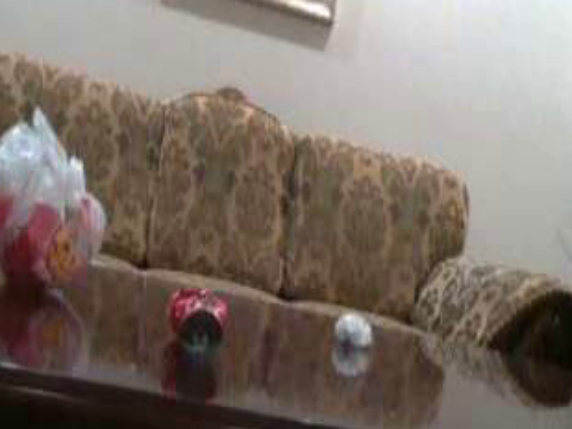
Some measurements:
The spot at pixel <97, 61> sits 2.513 m from the camera.
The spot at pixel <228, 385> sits 0.596 m from the camera.
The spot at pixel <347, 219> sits 2.380 m from the camera.
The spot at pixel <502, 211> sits 2.894 m from the camera.
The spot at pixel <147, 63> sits 2.560 m from the camera.
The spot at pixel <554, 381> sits 1.130 m from the camera.
